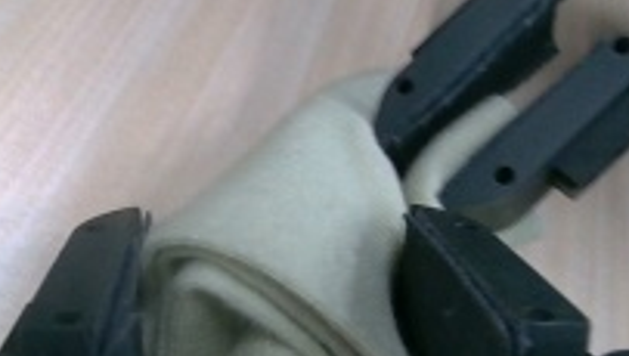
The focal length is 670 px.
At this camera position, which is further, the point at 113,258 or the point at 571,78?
the point at 571,78

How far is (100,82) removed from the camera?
4.94 inches

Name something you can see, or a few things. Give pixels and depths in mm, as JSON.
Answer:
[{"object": "cloth", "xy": [283, 326], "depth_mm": 81}]

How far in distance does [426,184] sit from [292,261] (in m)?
0.035

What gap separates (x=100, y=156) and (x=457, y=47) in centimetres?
6.5

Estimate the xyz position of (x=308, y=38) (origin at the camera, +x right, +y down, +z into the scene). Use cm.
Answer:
(-0.2, -3.3, 16.1)

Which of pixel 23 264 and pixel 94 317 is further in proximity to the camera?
pixel 23 264

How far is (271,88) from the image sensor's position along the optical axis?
0.481 ft

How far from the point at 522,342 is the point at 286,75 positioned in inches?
3.77

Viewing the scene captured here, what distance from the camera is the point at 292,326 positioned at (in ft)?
0.268

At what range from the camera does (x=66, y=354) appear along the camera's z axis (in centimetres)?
6.2

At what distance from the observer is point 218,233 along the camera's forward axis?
0.083 meters

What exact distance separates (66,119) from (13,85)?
11 mm

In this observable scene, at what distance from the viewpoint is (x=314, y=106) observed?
0.109 m

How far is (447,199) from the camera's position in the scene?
0.113 meters

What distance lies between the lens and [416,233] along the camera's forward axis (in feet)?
0.297

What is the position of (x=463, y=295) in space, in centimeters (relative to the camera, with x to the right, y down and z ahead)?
(1.6, 1.3, 7.7)

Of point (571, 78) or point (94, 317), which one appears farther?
point (571, 78)
